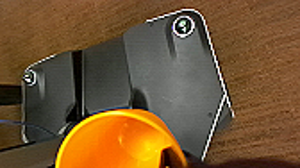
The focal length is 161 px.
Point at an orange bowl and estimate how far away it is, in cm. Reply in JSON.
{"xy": [120, 140], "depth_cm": 17.0}
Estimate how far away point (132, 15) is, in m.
0.678
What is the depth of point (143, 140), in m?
0.172
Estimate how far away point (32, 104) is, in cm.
55.9
